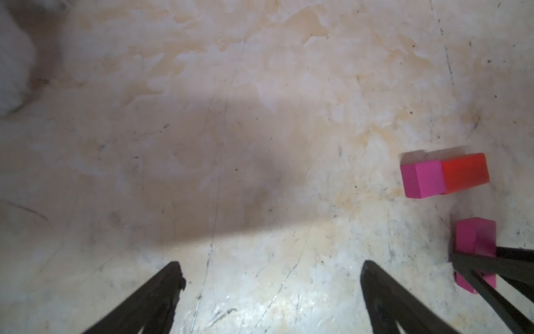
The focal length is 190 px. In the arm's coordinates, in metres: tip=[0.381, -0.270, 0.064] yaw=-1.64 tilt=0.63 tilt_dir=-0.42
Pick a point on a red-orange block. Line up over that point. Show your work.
Red-orange block: pixel (466, 173)
Going straight down, the gripper lands at: (253, 243)
Gap right in the picture ≈ 0.202 m
Gap up in the picture ≈ 0.052 m
Picture right, in the arm's axes = (cos(yaw), sin(yaw)) = (cos(-1.64), sin(-1.64)) = (-0.069, -0.998)
Picture up, in the arm's axes = (-sin(yaw), cos(yaw)) = (0.998, -0.069)
Move = gap right * picture right + gap up * picture up = 0.202 * (-0.069, -0.998) + 0.052 * (0.998, -0.069) = (0.038, -0.205) m
Target = tip + move = (0.381, -0.270) + (0.038, -0.205) = (0.419, -0.475) m
Length of the move = sqrt(0.038^2 + (-0.205)^2) = 0.208 m
Lined up before the move (within 0.02 m)? 0.208 >= 0.02, so no
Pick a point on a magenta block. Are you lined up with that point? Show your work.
Magenta block: pixel (423, 180)
Going straight down, the gripper lands at: (253, 243)
Gap right in the picture ≈ 0.149 m
Gap up in the picture ≈ 0.045 m
Picture right, in the arm's axes = (cos(yaw), sin(yaw)) = (cos(-1.64), sin(-1.64)) = (-0.069, -0.998)
Picture up, in the arm's axes = (-sin(yaw), cos(yaw)) = (0.998, -0.069)
Move = gap right * picture right + gap up * picture up = 0.149 * (-0.069, -0.998) + 0.045 * (0.998, -0.069) = (0.035, -0.152) m
Target = tip + move = (0.381, -0.270) + (0.035, -0.152) = (0.416, -0.422) m
Length of the move = sqrt(0.035^2 + (-0.152)^2) = 0.156 m
Lined up (within 0.02 m)? 0.156 >= 0.02, so no
